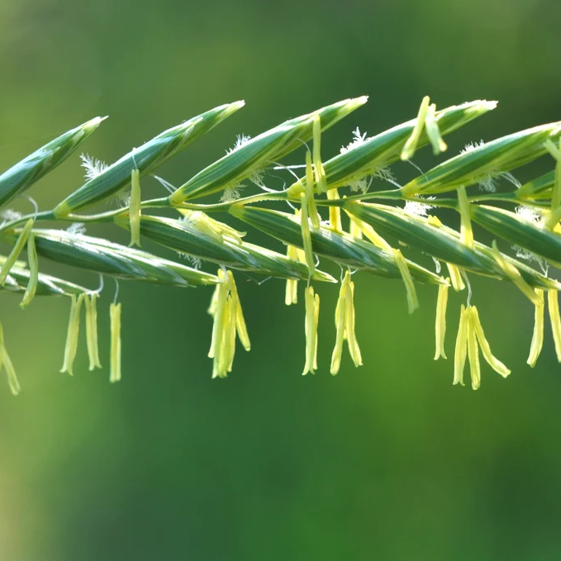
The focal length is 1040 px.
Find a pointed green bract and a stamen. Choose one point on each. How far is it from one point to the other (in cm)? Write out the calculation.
Pointed green bract: pixel (330, 244), depth ≈ 5.8 cm
Stamen: pixel (116, 342), depth ≈ 6.4 cm
Difference in the image plane ≈ 1.5 cm
Depth difference = 6.4 − 5.8 = 0.6 cm
Total distance = √(difference in the image plane² + depth difference²) = √(1.5² + 0.6²) = 1.6 cm
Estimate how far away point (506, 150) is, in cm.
5.6
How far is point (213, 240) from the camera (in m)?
0.059
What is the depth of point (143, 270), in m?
0.061
